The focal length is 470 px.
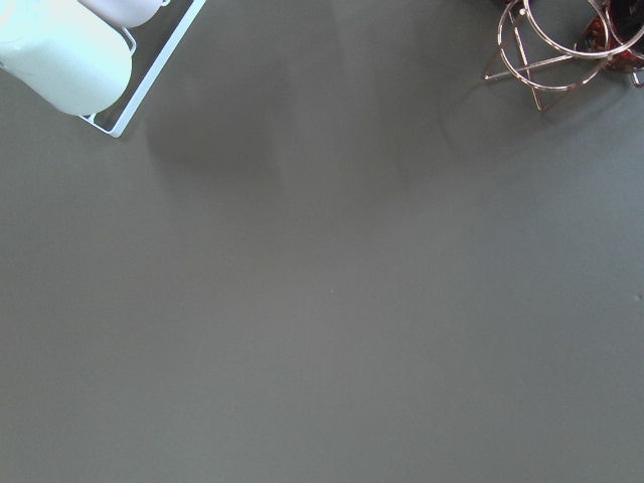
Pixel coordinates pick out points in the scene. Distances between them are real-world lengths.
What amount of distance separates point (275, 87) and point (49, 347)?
12.69 inches

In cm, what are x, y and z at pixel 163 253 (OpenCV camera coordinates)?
(-14.8, 0.8, 43.6)

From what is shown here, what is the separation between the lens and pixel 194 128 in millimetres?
440

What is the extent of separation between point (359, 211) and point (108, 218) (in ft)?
0.774

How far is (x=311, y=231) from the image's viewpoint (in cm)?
42.9

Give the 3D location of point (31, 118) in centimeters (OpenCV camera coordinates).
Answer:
(-28.0, -12.1, 44.9)

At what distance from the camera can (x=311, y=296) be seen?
16.77 inches

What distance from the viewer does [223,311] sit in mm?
430

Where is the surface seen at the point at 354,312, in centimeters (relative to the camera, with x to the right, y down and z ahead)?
(2.9, 6.2, 42.3)

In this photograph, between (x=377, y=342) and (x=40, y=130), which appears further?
(x=40, y=130)

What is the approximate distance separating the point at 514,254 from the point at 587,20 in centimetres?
22.3

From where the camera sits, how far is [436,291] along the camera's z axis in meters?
0.420

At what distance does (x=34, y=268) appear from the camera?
17.39 inches

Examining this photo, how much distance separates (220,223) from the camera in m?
0.434

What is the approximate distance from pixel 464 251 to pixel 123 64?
0.307m

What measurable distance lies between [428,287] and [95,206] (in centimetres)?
31.9

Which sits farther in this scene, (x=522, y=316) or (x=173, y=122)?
(x=173, y=122)

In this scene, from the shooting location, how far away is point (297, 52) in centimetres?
43.8

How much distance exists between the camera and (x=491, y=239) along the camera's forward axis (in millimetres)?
419

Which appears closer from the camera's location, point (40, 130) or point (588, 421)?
point (588, 421)

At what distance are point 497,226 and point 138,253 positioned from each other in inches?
12.99
